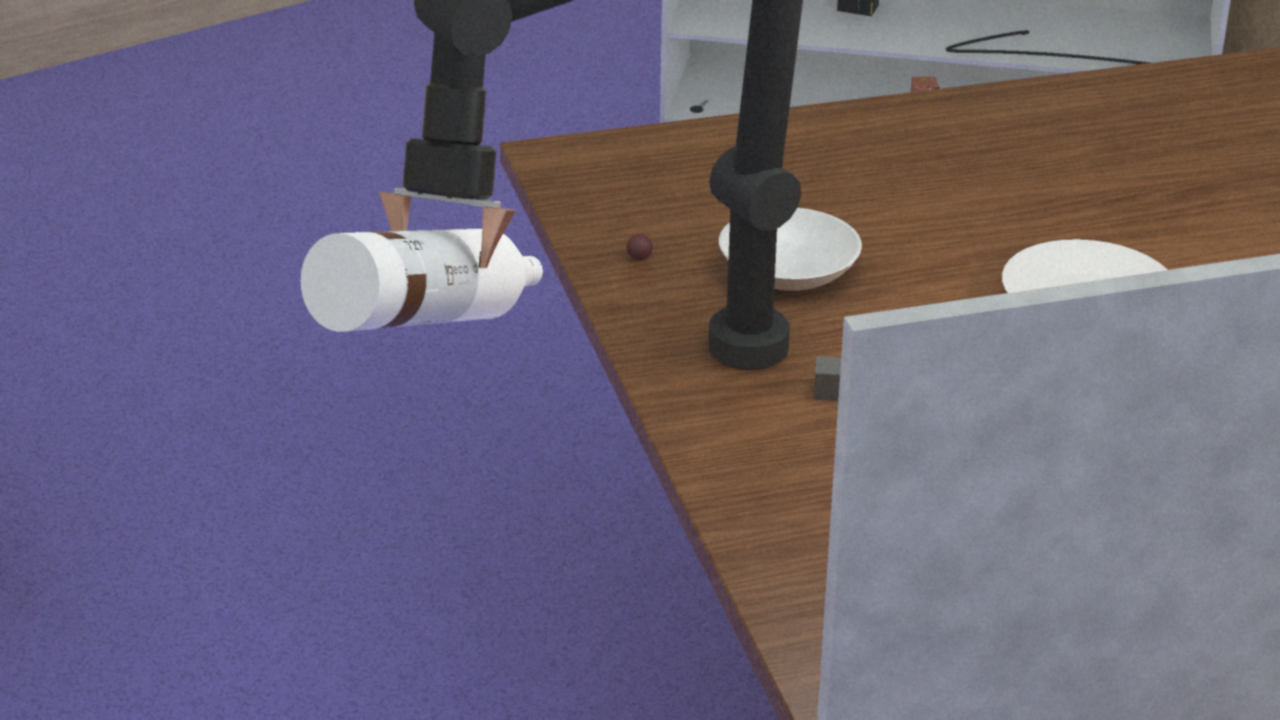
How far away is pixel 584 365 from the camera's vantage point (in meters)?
3.71

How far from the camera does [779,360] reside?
254.8cm

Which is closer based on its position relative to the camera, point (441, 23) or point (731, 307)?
point (441, 23)

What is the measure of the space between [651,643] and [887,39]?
1258mm

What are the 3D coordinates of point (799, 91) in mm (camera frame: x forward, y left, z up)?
(4131, -273, 460)

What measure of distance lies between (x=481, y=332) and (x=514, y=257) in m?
1.47

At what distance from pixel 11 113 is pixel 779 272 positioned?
7.089ft

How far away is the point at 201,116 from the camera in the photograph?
4391 mm

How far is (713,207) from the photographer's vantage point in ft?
9.30

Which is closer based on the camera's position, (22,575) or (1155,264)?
(1155,264)

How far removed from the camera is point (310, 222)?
4068mm

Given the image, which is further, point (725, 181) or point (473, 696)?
point (473, 696)

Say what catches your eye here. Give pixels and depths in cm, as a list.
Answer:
- cube (827, 378): 248.0 cm

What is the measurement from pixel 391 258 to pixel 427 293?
60 mm

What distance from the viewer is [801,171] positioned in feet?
9.56

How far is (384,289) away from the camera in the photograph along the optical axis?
7.015 feet

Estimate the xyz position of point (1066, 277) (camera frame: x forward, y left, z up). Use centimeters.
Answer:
(270.2, -47.8, 9.2)

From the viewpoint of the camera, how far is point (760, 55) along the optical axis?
237.1cm
